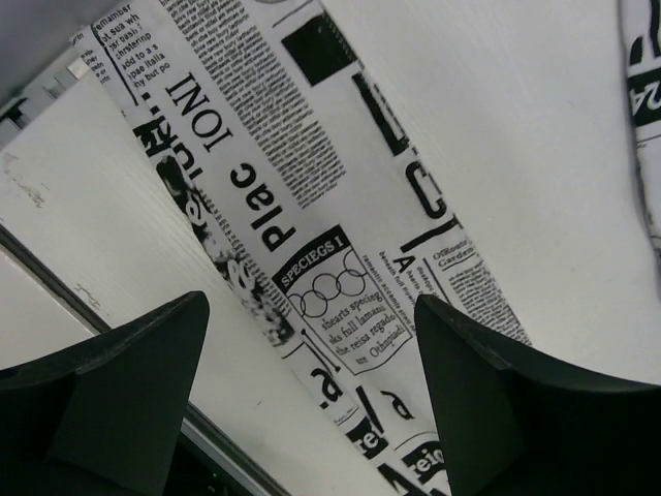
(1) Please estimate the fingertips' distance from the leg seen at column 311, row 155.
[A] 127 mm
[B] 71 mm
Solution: A
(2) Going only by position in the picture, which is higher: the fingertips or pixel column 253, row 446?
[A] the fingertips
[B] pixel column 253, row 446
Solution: A
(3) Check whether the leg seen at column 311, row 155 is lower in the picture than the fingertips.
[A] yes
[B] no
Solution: B
